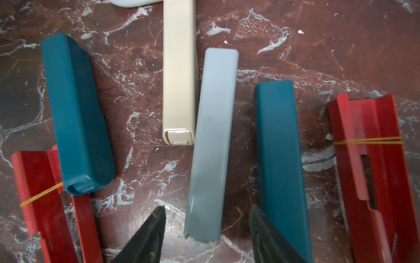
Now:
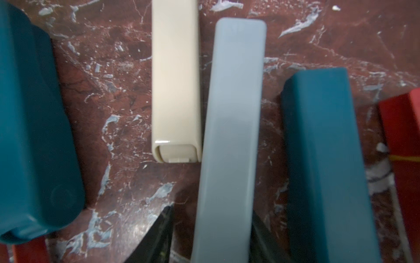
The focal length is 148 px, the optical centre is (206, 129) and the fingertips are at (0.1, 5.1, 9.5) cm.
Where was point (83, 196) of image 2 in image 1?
[114, 169]
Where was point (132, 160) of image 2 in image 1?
[148, 144]
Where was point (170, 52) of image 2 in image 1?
[175, 70]
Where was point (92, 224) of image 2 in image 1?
[120, 188]
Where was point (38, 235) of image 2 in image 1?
[88, 190]
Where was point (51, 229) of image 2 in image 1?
[96, 186]
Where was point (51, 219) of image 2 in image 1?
[97, 179]
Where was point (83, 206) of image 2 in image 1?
[114, 176]
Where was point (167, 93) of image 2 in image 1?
[172, 97]
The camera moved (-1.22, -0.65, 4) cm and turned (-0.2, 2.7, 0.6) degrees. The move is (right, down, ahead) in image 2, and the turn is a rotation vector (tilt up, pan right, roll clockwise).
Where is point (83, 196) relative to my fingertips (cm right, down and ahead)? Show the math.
Match in image 1: (114, 169)
Lens distortion: small
With the camera's turn undone = (114, 169) rotated by (0.2, -2.7, -0.6) degrees = (105, 171)
Parallax in y = 171 − 196 = -25 px
Pixels from centre = 171 − 129 = 42 px
Depth = (focal length × move down − pixels from centre × move ahead) ÷ parallax = (148 × (-0.65) − 42 × 4) ÷ (-25) = (-96.2 − 168) ÷ (-25) = -264.2 ÷ (-25) = 10.6 cm
Right of the camera ≈ -8.9 cm
Down from the camera ≈ 4.5 cm
Offset = (right, down, depth) − fingertips = (-8.9, 4.5, 10.6) − (0.1, 5.1, 9.5) = (-9.0, -0.6, 1.1) cm
Would closing now pinch that exact spot? no
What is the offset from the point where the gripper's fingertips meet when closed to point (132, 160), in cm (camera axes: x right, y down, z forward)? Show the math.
Match in image 1: (148, 144)
Lens distortion: small, but non-square pixels can throw off triangulation
Depth by eye ≈ 10.8 cm
Right of the camera ≈ -5.4 cm
Down from the camera ≈ 2.1 cm
Offset = (right, down, depth) − fingertips = (-5.4, 2.1, 10.8) − (0.1, 5.1, 9.5) = (-5.5, -3.0, 1.3) cm
Would closing now pinch that exact spot? no
